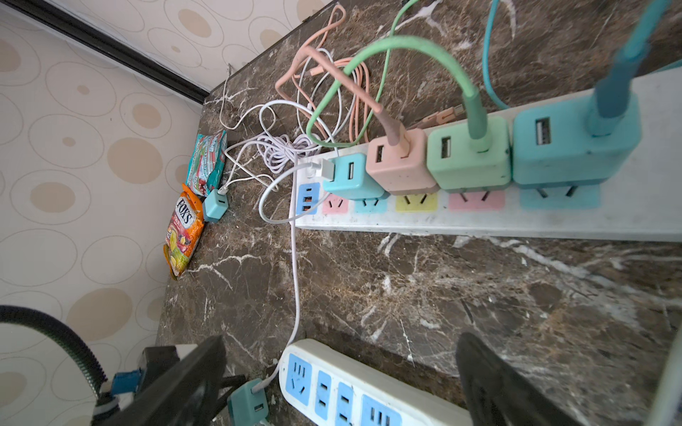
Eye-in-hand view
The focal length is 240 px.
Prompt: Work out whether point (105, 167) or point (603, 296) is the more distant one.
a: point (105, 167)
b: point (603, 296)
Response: a: point (105, 167)

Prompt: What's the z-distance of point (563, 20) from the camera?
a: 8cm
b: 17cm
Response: b: 17cm

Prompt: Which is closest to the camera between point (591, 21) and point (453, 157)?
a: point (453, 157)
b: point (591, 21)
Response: a: point (453, 157)

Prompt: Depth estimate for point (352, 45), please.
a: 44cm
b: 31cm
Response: b: 31cm

